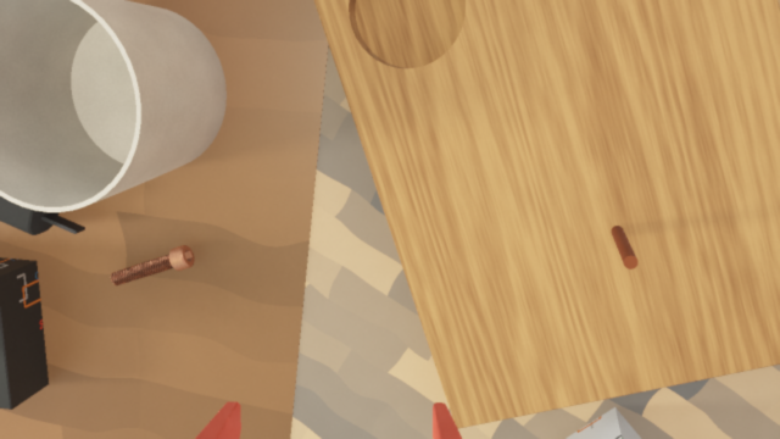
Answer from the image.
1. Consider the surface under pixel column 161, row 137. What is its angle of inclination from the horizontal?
around 88°
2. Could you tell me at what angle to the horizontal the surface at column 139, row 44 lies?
around 88°
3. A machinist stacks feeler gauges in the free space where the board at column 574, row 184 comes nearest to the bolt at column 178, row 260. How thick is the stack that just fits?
around 8.4 centimetres
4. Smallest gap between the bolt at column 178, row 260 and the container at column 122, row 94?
around 3.0 centimetres
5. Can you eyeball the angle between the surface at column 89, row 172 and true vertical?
around 3°
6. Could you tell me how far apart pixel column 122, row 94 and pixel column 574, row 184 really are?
around 17.0 centimetres
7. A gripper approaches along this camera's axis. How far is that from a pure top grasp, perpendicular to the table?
around 17°
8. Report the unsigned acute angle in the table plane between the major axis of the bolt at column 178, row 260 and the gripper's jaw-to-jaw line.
around 20°
